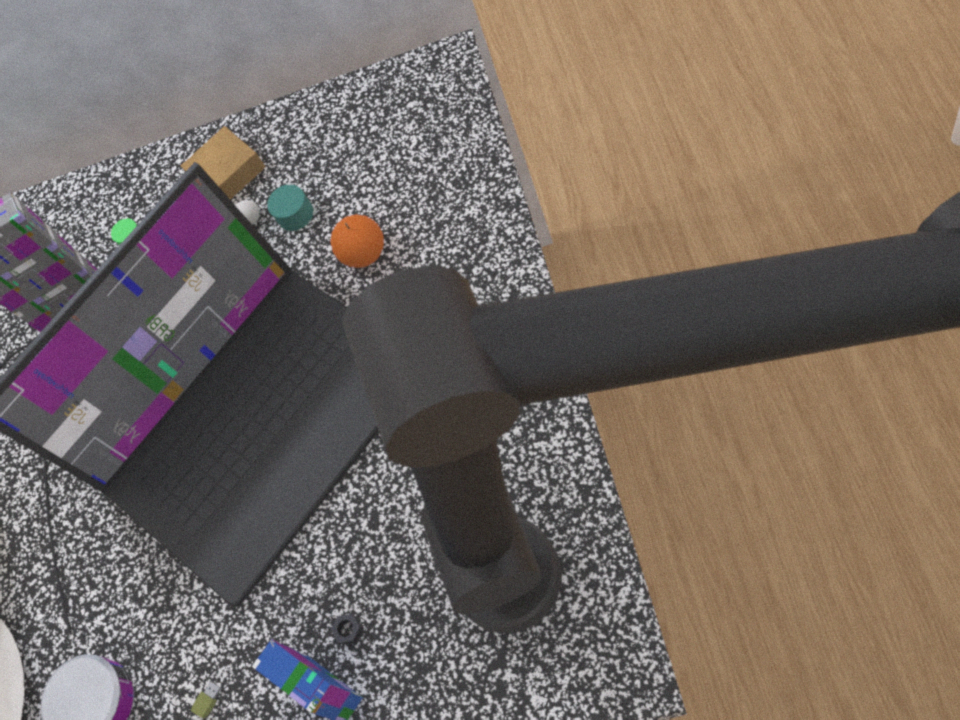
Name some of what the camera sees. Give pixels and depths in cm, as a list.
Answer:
- nut [340,625]: 101.9 cm

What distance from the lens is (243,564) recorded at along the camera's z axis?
1.06 metres

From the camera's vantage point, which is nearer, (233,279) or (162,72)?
(233,279)

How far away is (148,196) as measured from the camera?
1.32 m

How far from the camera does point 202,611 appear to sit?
106.7 centimetres

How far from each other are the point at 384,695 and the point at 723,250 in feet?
3.58

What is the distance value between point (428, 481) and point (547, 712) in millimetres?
356

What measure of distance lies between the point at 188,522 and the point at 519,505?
35.1cm

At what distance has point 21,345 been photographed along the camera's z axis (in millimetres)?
1267

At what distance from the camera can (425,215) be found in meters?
1.21

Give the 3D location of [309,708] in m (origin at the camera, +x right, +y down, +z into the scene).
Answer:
(-0.148, 0.302, 0.910)

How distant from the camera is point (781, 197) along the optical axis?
1825 millimetres

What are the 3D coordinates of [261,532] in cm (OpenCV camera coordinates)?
(-22.4, 17.7, 107.5)

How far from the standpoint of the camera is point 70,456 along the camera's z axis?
1.08 m

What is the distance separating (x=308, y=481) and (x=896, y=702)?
0.91 meters

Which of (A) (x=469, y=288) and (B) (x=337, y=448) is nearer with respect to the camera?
(A) (x=469, y=288)

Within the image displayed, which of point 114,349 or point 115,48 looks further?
point 115,48

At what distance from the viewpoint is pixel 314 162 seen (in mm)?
1279
